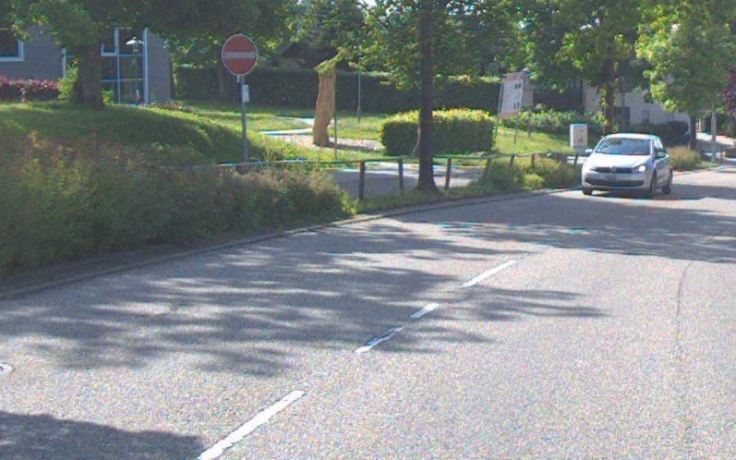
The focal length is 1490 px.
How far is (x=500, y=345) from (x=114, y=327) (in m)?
2.96

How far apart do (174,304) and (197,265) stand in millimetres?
3242

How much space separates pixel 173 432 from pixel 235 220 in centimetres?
1258

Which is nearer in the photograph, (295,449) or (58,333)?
(295,449)

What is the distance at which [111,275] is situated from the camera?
599 inches

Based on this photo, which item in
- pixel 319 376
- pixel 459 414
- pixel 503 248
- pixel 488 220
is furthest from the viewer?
pixel 488 220

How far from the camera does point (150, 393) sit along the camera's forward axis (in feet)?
29.2

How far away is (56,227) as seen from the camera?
15.2m

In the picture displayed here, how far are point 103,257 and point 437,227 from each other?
7.52 metres

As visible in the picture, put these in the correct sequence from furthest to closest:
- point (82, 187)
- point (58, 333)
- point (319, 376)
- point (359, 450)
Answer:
point (82, 187), point (58, 333), point (319, 376), point (359, 450)

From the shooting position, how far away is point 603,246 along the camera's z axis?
2009cm

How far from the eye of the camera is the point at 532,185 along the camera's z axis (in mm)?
36373

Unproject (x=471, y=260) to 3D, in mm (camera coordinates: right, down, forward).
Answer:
(1225, 336, 17683)

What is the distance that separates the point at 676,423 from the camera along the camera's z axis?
318 inches

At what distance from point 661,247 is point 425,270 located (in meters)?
5.12

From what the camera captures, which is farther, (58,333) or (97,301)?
(97,301)

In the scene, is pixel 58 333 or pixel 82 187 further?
pixel 82 187

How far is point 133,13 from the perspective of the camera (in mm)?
40069

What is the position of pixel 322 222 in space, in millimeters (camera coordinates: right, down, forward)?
(-667, -119, 22720)

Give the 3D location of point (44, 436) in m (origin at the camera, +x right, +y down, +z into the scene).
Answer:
(-1.60, 0.97, 7.69)

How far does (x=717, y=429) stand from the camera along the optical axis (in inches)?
310

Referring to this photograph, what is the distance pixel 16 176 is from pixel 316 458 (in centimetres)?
915

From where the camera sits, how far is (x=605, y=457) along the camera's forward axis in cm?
725
